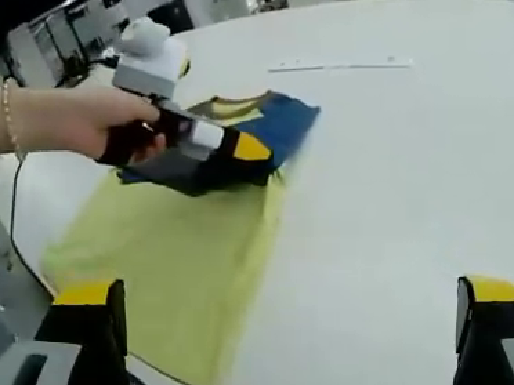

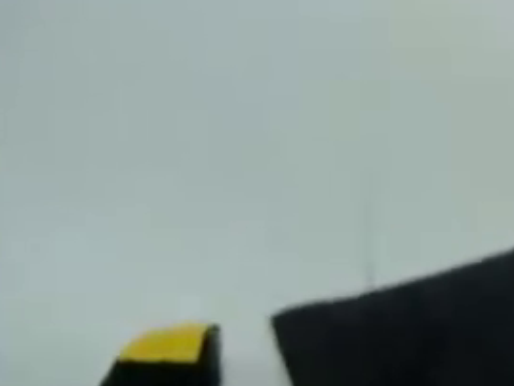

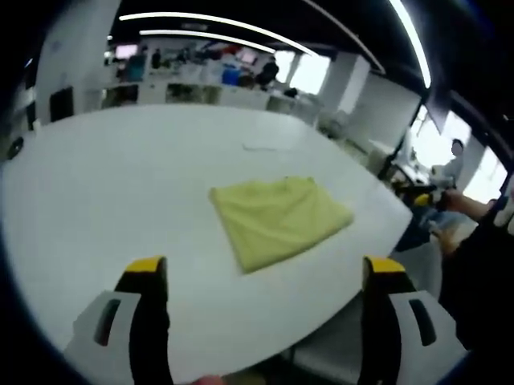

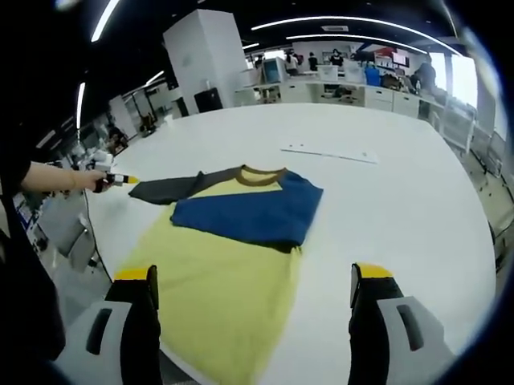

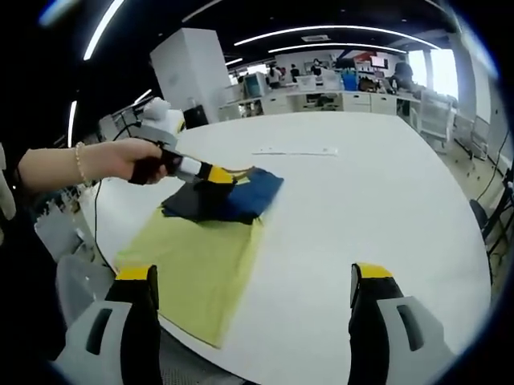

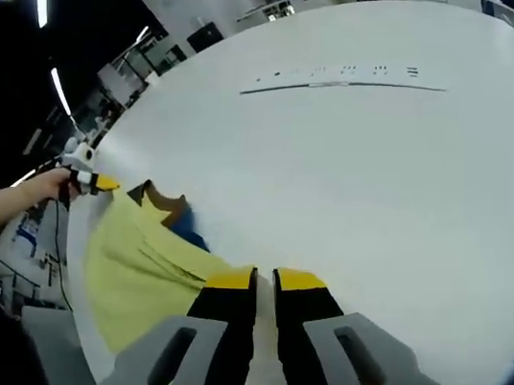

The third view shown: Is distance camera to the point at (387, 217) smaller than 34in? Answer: yes
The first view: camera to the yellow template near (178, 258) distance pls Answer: roughly 12.2in
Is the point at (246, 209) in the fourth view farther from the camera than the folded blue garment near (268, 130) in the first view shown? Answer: no
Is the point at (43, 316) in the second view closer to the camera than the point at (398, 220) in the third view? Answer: yes
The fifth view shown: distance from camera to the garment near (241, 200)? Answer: roughly 15.5in
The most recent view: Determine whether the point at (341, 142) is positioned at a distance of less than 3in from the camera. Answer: no
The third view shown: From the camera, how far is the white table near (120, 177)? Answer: roughly 13.0in
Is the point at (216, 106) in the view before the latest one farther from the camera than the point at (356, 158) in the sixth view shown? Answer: yes
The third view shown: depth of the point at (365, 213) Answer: roughly 20.7in
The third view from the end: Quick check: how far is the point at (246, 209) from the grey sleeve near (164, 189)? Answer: roughly 12.3in
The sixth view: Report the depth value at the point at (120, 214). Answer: roughly 10.9in
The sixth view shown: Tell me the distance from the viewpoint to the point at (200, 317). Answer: roughly 2.5in
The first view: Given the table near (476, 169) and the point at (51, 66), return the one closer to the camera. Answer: the table near (476, 169)
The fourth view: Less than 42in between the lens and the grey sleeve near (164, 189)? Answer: yes
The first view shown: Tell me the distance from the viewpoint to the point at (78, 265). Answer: roughly 13.9in
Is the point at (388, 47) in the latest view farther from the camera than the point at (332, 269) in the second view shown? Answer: yes
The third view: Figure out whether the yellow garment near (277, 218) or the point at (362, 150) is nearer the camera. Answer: the yellow garment near (277, 218)
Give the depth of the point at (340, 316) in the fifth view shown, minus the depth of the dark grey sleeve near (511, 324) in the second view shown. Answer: 0.8in
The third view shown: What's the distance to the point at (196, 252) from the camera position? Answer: roughly 10.7in
